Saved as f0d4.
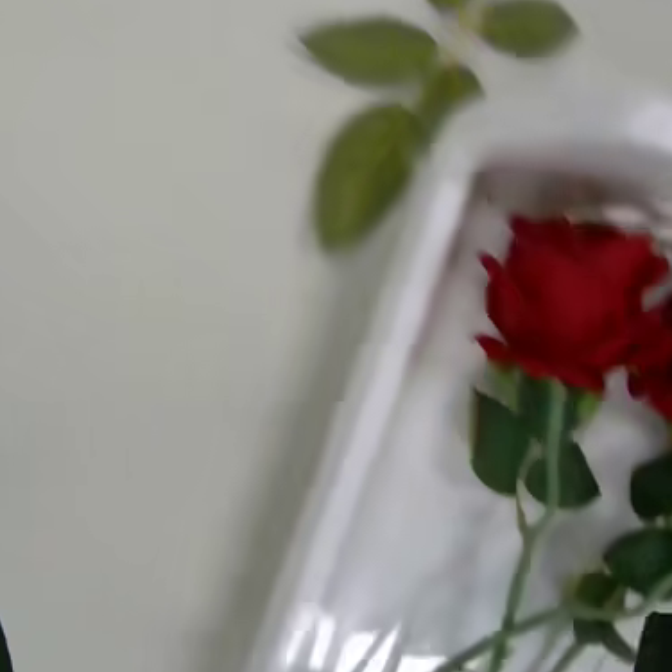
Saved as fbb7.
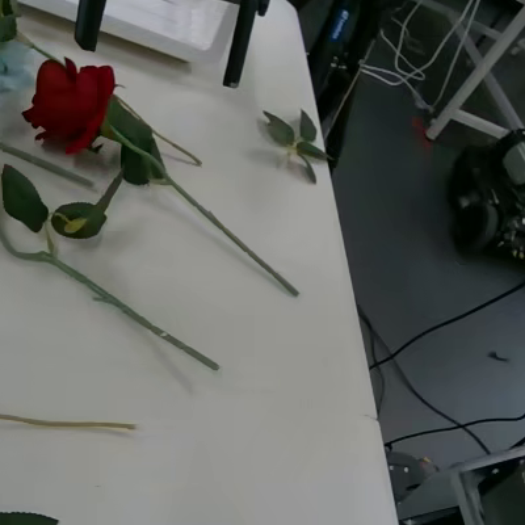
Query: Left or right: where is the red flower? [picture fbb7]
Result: left
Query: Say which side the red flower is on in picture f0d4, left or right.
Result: right
